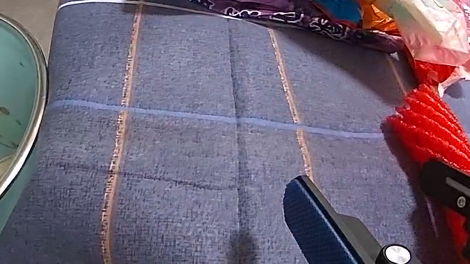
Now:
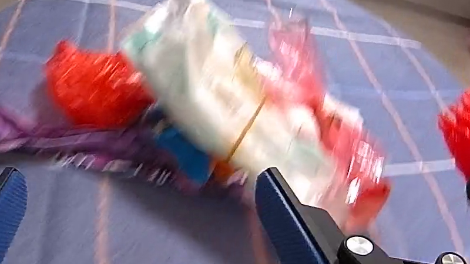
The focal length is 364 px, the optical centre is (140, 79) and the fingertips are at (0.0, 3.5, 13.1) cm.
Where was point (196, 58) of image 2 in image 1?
out of view
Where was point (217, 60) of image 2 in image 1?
out of view
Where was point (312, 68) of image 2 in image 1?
out of view
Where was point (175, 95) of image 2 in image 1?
out of view
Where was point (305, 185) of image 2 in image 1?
[437, 15]
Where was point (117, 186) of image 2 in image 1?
[281, 34]
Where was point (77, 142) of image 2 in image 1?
out of view
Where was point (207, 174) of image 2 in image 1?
[360, 15]
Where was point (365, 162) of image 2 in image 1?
out of view
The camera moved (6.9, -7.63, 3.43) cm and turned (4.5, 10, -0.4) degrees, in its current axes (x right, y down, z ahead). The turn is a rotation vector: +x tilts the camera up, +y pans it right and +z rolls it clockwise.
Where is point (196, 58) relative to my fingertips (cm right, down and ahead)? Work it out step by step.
Same point in image 1: out of view, so can't triangulate
Depth by eye ≈ 18.0 cm
Right of the camera = (x - centre x) · depth / focal length = (196 - 140) · 18.0 / 364 = 2.8 cm
Down from the camera = (y - centre y) · depth / focal length = (58 - 79) · 18.0 / 364 = -1.0 cm
From the fingertips = (right, down, depth) - fingertips = (2.8, -1.0, 18.0) - (0.0, 3.5, 13.1) = (2.8, -4.5, 4.9) cm
Between the fingers? no
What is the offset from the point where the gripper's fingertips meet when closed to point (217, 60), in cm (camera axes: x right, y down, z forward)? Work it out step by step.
Same point in image 1: out of view, so can't triangulate
Depth by eye ≈ 18.5 cm
Right of the camera = (x - centre x) · depth / focal length = (217 - 140) · 18.5 / 364 = 3.9 cm
Down from the camera = (y - centre y) · depth / focal length = (60 - 79) · 18.5 / 364 = -1.0 cm
From the fingertips = (right, down, depth) - fingertips = (3.9, -1.0, 18.5) - (0.0, 3.5, 13.1) = (3.9, -4.5, 5.4) cm
Between the fingers? no
